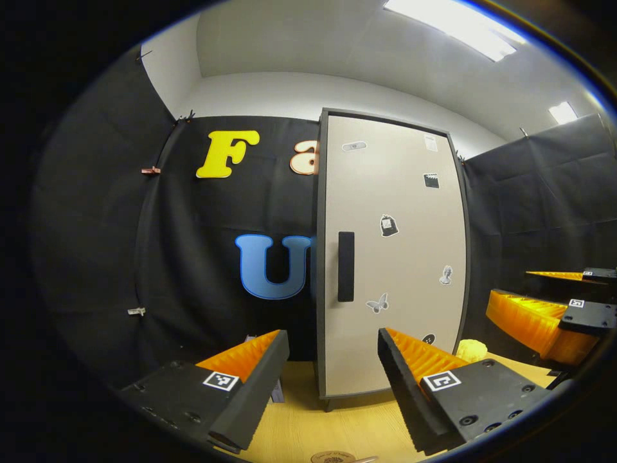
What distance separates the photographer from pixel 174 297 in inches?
28.75

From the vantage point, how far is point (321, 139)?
44.4cm

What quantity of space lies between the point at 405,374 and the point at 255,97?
1563 mm

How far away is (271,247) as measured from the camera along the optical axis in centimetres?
85.4

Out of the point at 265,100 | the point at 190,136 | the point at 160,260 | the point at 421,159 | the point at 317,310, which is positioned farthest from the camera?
the point at 265,100

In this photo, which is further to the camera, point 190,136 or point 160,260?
point 190,136

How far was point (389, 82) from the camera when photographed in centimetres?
142.6

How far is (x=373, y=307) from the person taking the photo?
15.01 inches

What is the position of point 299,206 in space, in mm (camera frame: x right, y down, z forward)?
(-43, -126, 920)

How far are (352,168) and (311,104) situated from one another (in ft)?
3.65

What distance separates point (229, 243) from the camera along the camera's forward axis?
83.3cm

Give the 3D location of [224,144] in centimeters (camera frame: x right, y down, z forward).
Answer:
(-45.2, -51.2, 92.7)

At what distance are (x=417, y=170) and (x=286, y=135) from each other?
83.0 centimetres

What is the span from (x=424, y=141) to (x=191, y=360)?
1351 millimetres

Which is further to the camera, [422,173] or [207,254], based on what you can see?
[207,254]

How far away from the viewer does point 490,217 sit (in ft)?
3.16

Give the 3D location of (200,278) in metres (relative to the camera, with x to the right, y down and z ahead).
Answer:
(-0.472, 0.225, 0.778)

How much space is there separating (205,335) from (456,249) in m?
1.01

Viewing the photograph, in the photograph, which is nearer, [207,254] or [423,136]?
[423,136]

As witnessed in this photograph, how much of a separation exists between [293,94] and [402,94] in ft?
3.69

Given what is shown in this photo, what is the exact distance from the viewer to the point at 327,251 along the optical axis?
15.63 inches

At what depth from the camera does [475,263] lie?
97.5 centimetres

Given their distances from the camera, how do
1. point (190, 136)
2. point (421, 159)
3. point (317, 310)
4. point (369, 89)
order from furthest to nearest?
point (369, 89)
point (190, 136)
point (421, 159)
point (317, 310)
